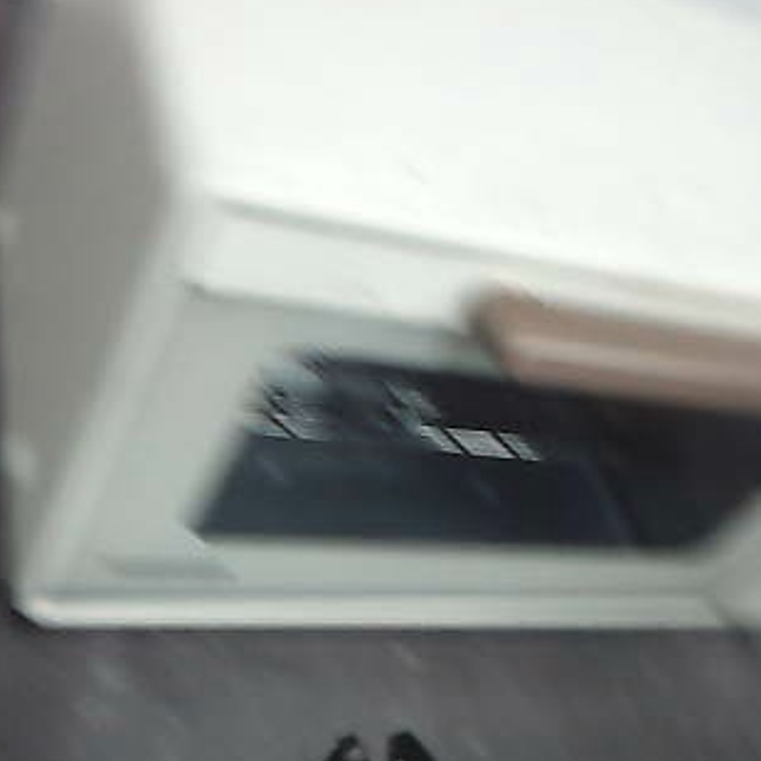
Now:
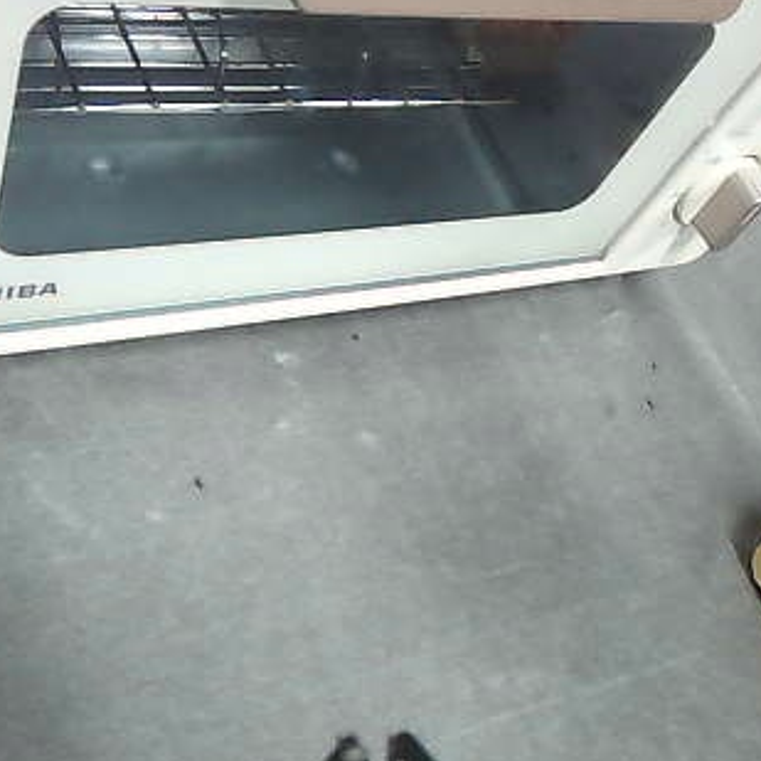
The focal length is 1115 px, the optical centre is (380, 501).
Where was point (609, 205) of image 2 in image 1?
[723, 554]
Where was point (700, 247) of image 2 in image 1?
out of view
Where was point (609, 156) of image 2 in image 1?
[733, 518]
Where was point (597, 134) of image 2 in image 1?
[722, 497]
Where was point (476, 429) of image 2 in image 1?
[582, 757]
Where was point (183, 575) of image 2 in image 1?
out of view
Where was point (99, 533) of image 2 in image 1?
out of view
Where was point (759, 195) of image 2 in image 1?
out of view
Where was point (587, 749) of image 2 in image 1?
out of view
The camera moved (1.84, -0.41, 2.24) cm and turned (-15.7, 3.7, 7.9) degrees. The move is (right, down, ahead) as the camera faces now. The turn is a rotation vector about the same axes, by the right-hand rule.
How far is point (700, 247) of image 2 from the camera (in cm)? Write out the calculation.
Match in image 1: out of view, so can't triangulate
Depth ~ 51.5 cm
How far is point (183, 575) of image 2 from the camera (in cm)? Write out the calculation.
Match in image 1: out of view, so can't triangulate
Depth ~ 36.8 cm
